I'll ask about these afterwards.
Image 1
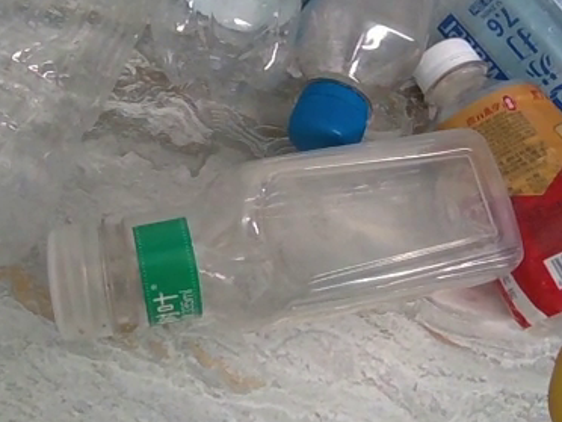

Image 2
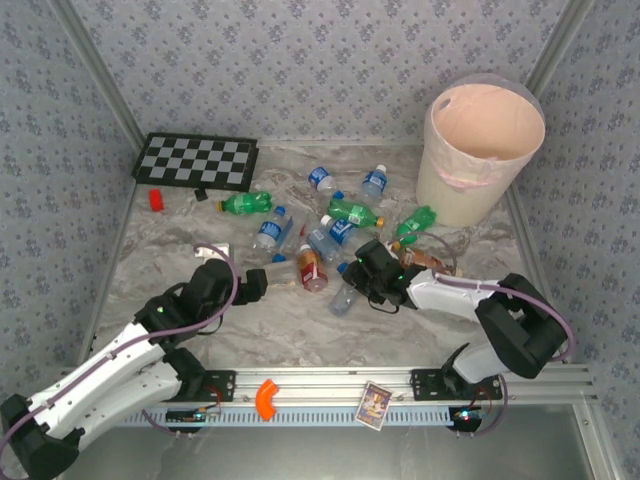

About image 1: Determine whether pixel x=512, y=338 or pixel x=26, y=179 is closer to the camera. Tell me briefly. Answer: Going with pixel x=26, y=179.
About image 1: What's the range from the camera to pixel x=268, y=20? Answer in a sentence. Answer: It's about 22.1 cm away.
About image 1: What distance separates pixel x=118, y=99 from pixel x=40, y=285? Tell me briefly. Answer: roughly 8.4 cm
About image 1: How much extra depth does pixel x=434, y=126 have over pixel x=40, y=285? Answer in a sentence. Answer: It's 4.9 cm deeper.
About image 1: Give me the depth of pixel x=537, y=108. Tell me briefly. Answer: 24.7 cm, roughly.
